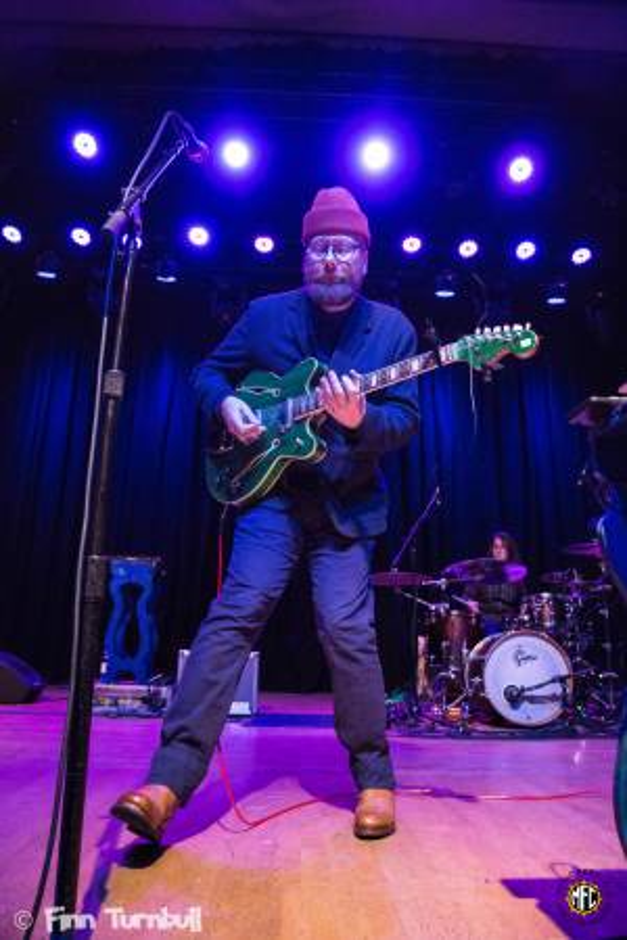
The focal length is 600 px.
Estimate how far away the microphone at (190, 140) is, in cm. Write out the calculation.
Opposite edges: (173, 114), (206, 158)
Physical span parallel to the image plane ≈ 17.6 cm
Apparent span = √((206 − 173)² + (158 − 114)²) = 55 px
Distance = focal length × physical span ÷ apparent span = 600 × 17.6 ÷ 55 = 192.0 cm
